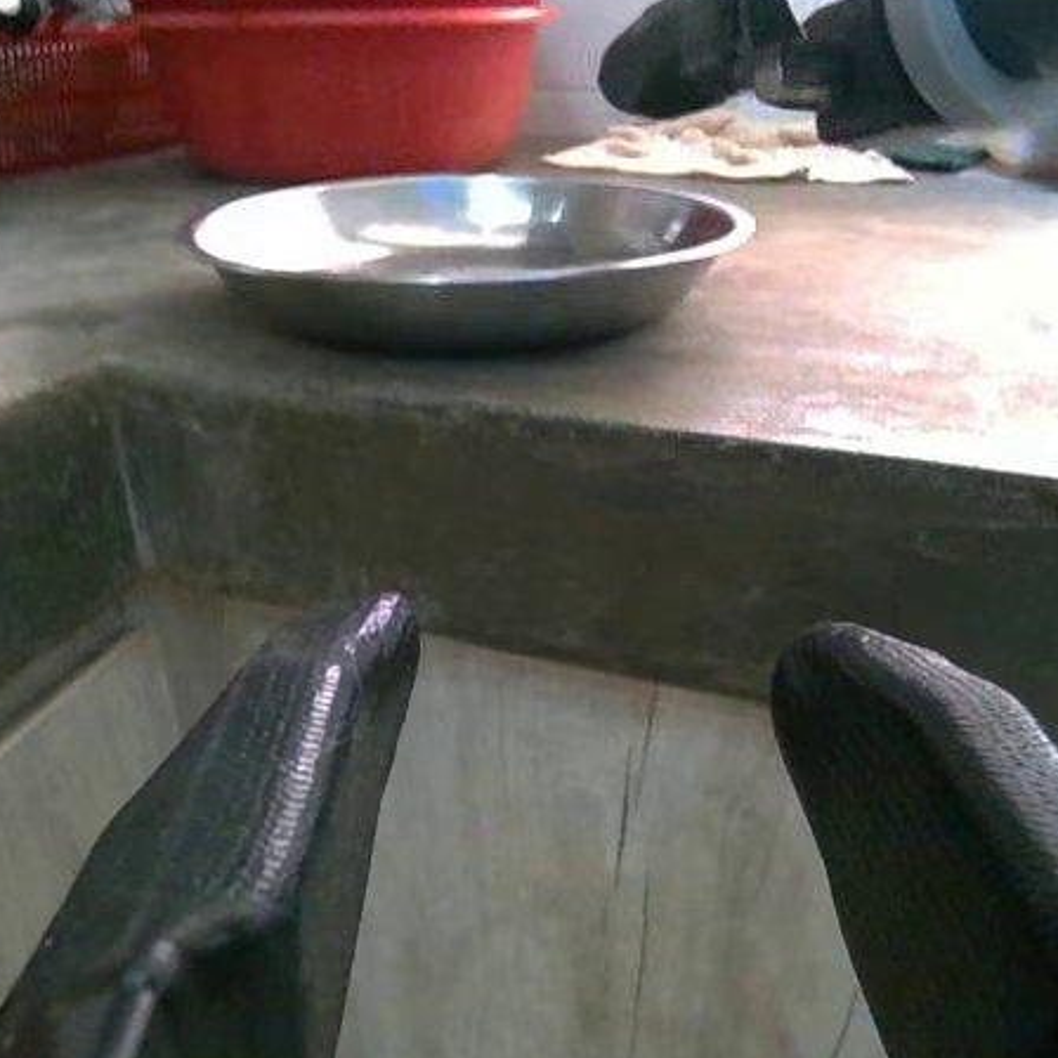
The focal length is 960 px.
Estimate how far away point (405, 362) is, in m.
0.278
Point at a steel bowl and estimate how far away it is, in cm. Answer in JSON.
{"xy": [464, 286], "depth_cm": 24.9}
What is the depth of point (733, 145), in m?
0.657
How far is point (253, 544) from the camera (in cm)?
29.1
